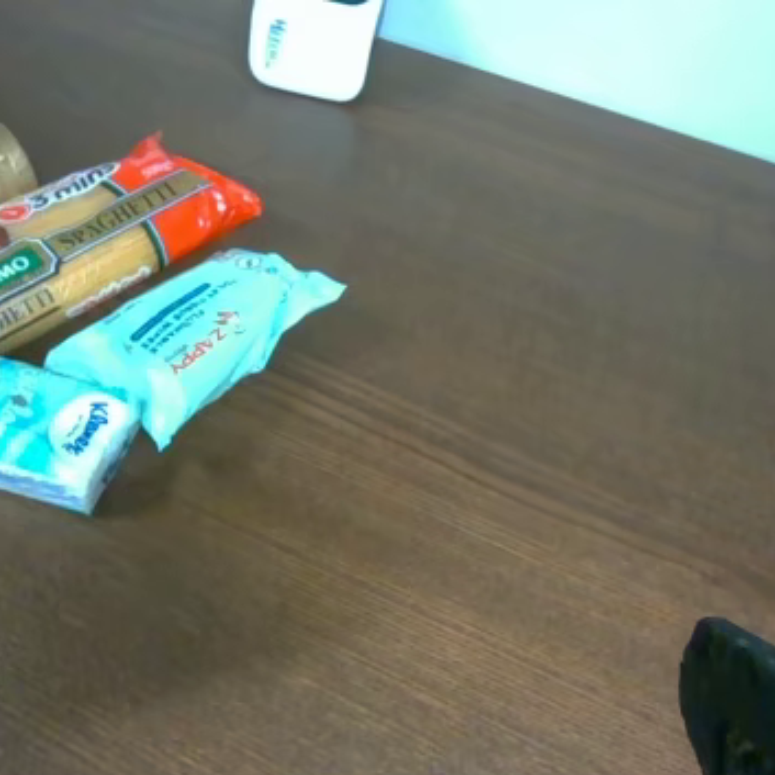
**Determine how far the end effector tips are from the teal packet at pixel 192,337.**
It's 24.7 centimeters.

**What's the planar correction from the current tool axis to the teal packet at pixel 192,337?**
Go 6.6 centimeters left and 4.1 centimeters down.

